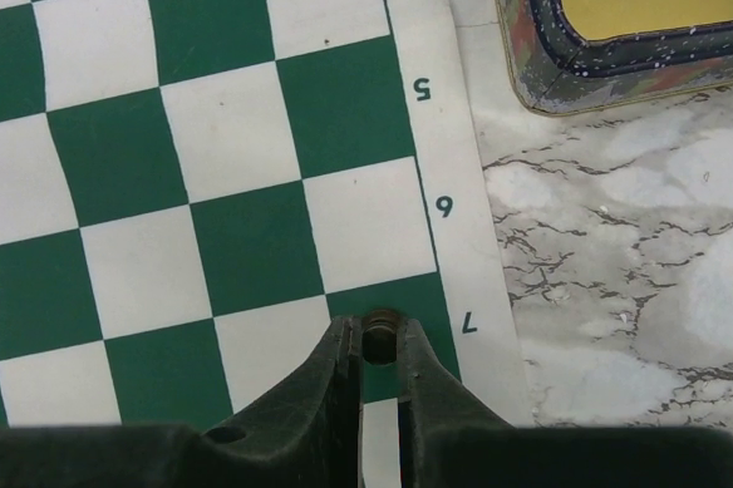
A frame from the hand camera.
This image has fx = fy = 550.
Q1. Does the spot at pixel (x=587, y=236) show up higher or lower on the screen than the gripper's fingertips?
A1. Higher.

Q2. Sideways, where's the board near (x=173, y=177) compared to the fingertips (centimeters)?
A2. 6.7 cm to the left.

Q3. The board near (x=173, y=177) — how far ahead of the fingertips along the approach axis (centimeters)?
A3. 5.1 cm.

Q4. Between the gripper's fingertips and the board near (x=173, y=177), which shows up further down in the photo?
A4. The gripper's fingertips.

